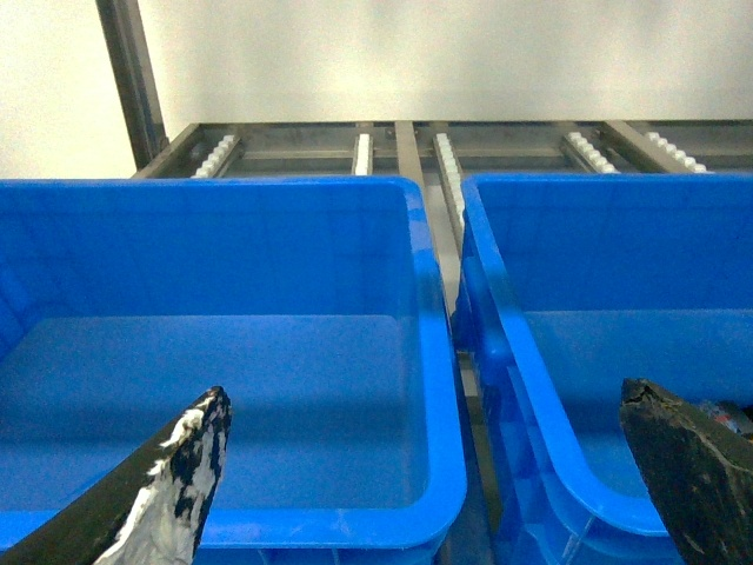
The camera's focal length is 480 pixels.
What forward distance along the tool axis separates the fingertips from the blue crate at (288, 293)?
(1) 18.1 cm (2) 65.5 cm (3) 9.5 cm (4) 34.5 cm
4
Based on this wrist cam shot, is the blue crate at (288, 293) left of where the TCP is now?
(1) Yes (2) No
1
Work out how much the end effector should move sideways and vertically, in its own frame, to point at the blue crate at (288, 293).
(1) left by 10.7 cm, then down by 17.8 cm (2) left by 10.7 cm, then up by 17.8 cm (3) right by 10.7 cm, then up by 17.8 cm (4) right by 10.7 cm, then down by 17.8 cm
1
